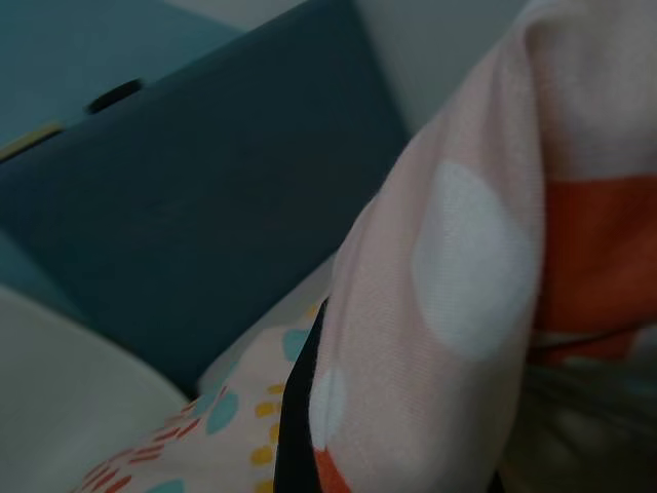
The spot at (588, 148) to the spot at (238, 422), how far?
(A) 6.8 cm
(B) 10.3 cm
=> B
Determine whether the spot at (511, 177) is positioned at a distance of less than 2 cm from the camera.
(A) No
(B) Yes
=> A
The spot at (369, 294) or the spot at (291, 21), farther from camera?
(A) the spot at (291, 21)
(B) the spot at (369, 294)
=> A
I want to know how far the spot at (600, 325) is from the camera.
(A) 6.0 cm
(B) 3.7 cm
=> A
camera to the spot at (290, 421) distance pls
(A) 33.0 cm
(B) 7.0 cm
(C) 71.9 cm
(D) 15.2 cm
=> B
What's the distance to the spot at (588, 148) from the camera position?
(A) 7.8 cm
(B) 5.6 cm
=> B
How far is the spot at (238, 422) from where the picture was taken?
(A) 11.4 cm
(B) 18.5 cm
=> A
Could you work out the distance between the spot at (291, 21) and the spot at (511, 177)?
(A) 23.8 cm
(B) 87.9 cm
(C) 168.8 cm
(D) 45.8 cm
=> B
